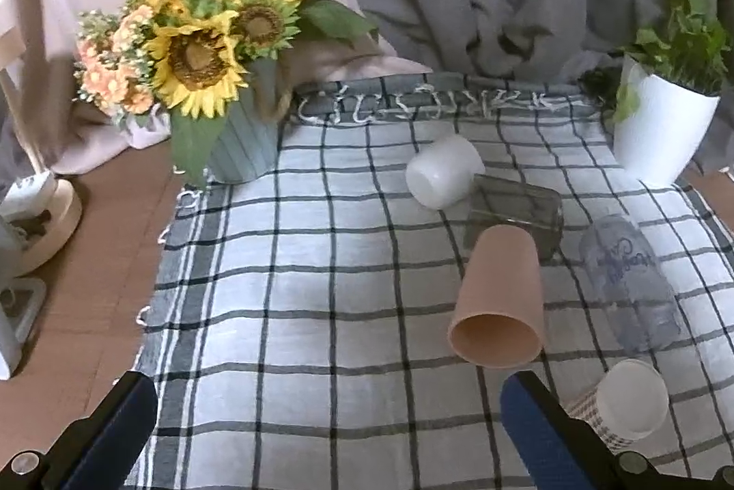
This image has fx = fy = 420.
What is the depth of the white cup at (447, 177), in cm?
43.3
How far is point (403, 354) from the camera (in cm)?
33.7
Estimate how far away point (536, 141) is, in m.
0.508
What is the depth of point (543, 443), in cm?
7.9
